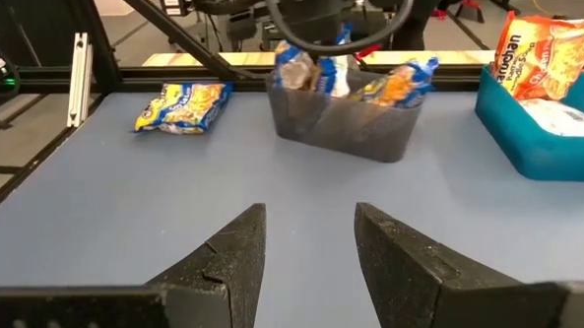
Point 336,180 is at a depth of 37.8 centimeters.
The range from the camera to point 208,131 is 46.4 centimeters.
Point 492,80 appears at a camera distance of 42.6 centimeters.
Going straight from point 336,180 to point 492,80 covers 25.4 centimeters.
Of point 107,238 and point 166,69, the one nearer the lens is point 107,238.
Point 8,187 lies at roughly 37.9 centimeters from the camera.
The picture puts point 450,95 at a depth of 53.3 centimeters.
